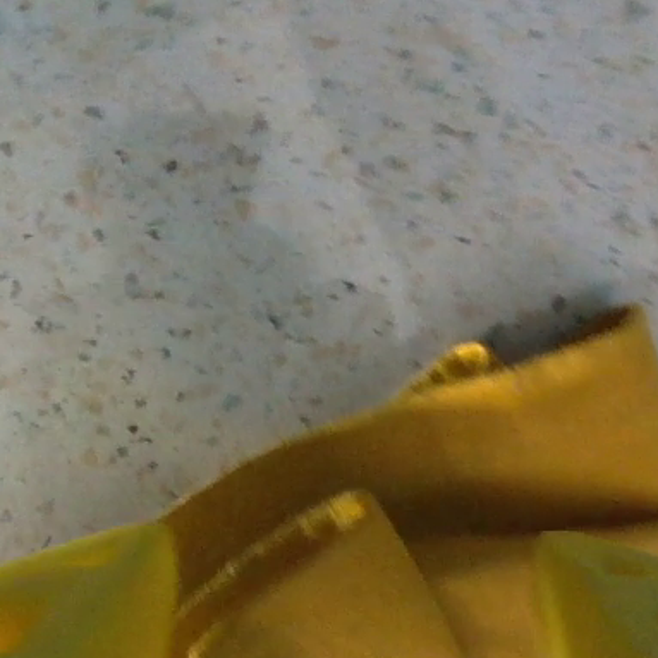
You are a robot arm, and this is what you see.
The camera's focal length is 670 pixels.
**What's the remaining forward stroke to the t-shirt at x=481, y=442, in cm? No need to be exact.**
3 centimeters

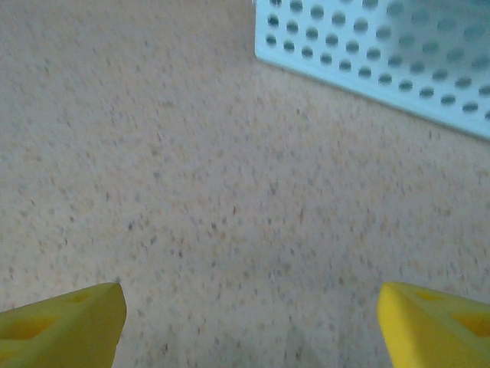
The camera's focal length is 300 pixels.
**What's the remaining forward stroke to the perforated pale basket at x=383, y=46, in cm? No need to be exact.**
15 centimeters

